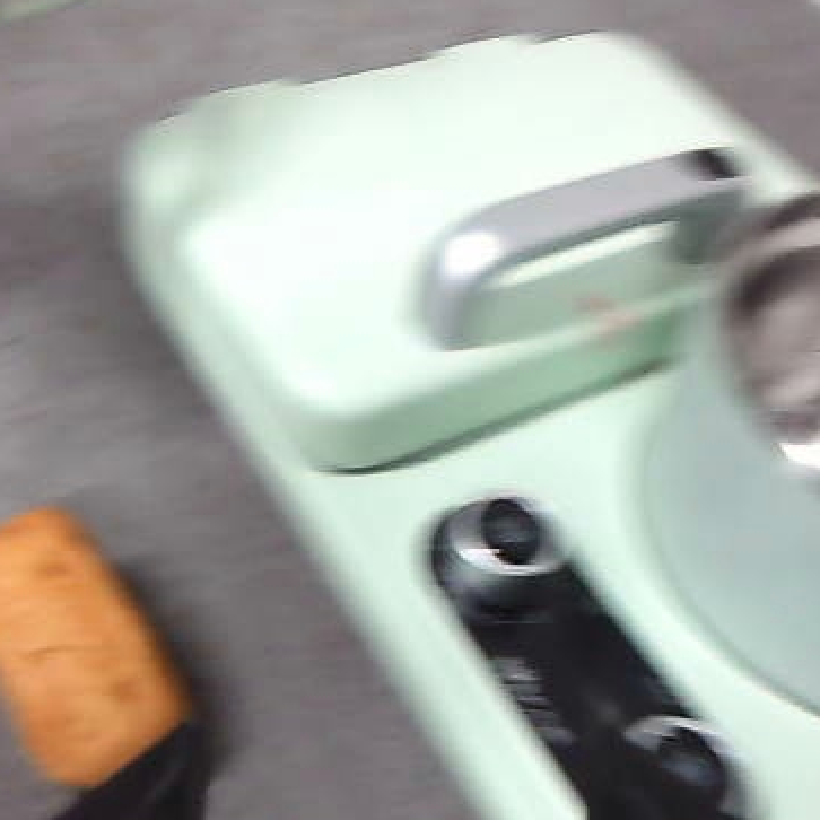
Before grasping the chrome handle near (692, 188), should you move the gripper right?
yes
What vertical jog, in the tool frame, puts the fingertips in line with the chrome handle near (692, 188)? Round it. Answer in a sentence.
Offset is 5 centimetres up.
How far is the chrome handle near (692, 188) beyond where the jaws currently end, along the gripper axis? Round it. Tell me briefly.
Approx. 26 centimetres.
